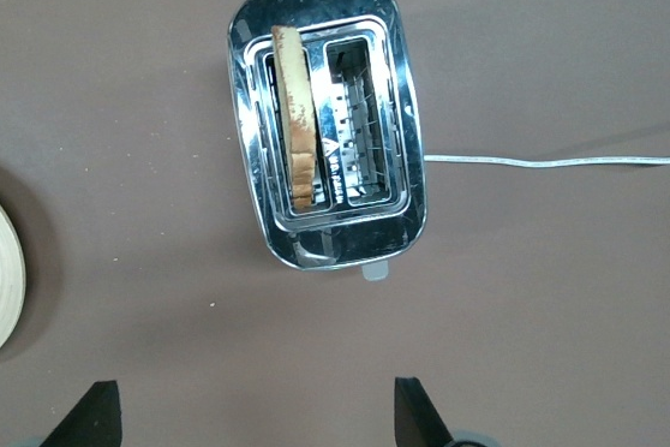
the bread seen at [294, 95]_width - 24 mm
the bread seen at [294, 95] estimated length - 146 mm
